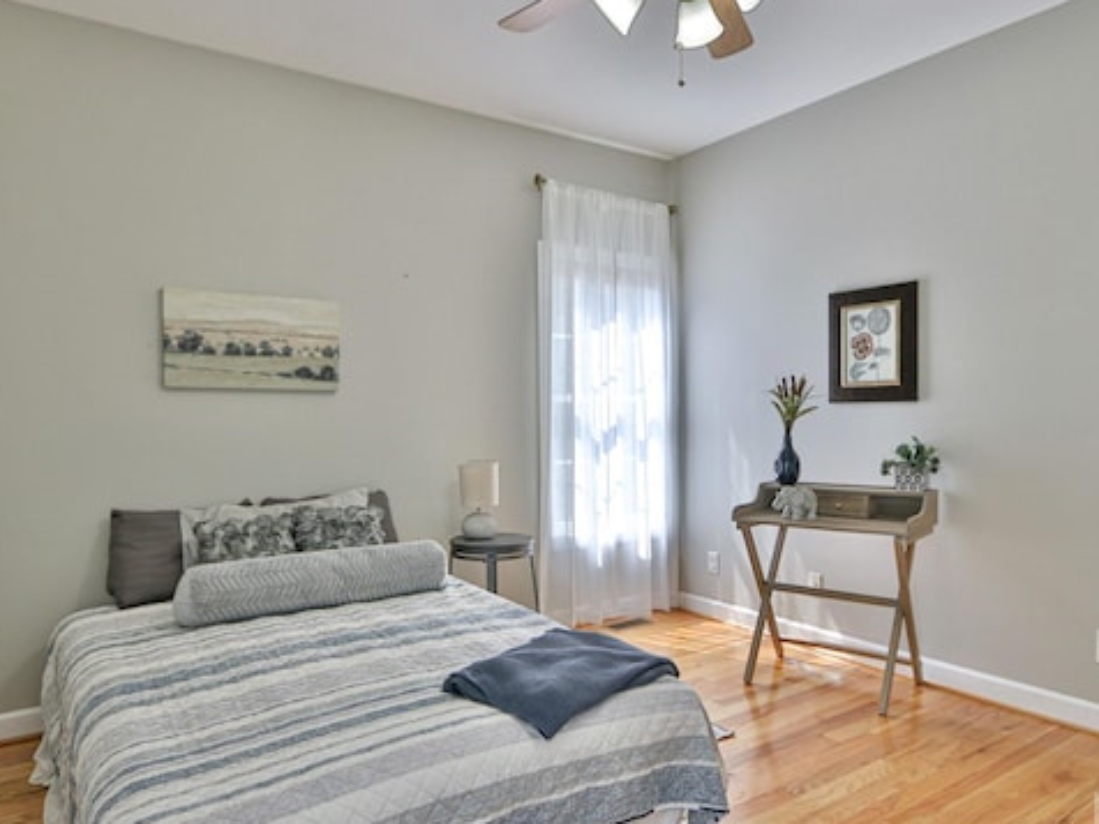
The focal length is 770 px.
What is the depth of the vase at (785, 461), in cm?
361.9
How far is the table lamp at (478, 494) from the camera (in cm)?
373.6
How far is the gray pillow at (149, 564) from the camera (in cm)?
298.6
